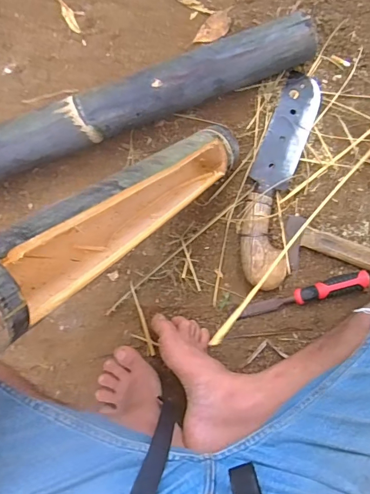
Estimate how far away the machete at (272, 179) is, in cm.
67.3
